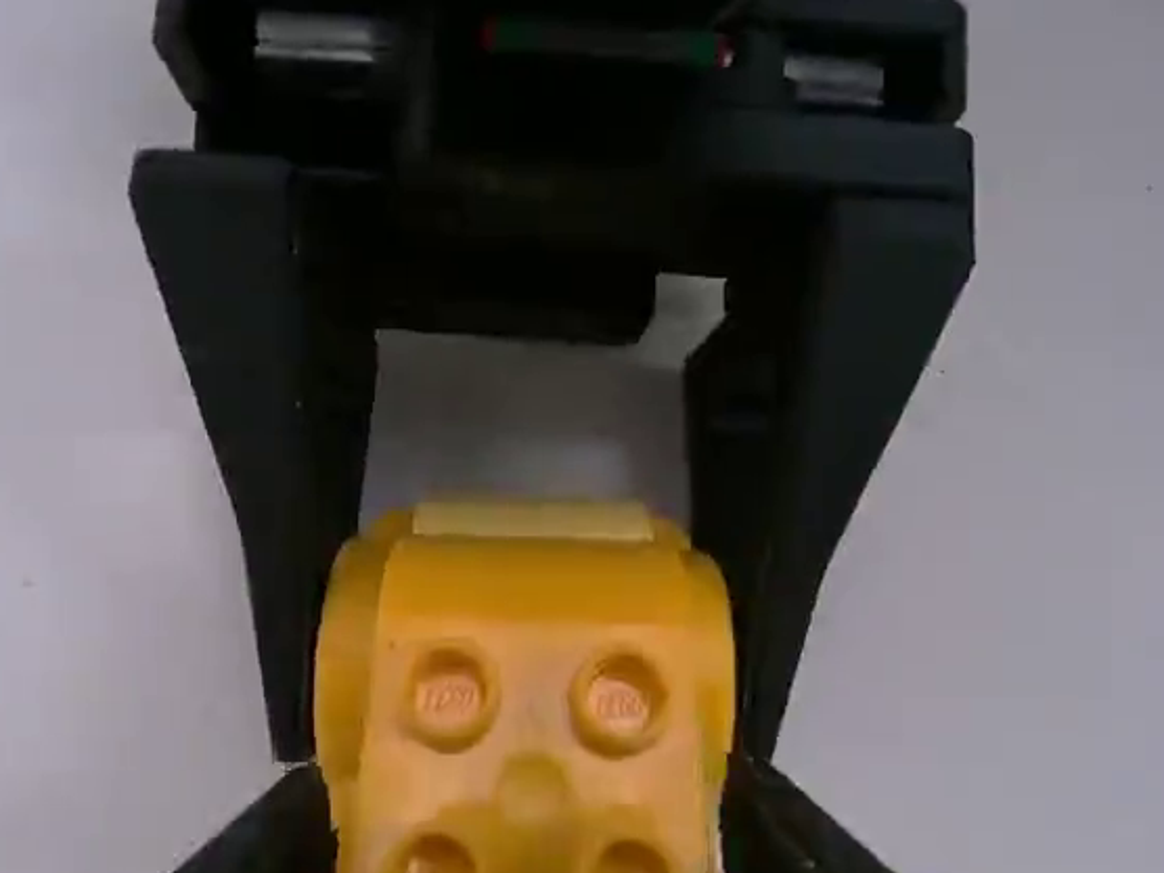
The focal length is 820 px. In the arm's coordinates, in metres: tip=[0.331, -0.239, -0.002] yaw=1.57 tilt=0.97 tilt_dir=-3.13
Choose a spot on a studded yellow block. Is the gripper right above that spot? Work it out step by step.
Studded yellow block: pixel (534, 702)
Where the gripper would land: (530, 807)
Offset right in the image ~ 0.001 m
Offset up in the image ~ 0.008 m
Image right, in the arm's axes = (cos(yaw), sin(yaw)) = (cos(1.57), sin(1.57)) = (0.001, 1.000)
Image up, in the arm's axes = (-sin(yaw), cos(yaw)) = (-1.000, 0.001)
Move = offset right * image right + offset up * image up = 0.001 * (0.001, 1.000) + 0.008 * (-1.000, 0.001) = (-0.008, 0.001) m
Target = tip + move = (0.331, -0.239) + (-0.008, 0.001) = (0.323, -0.238) m
Length of the move = sqrt((-0.008)**2 + 0.001**2) = 0.008 m
Lined up (within 0.02 m)? 0.008 < 0.02, so yes
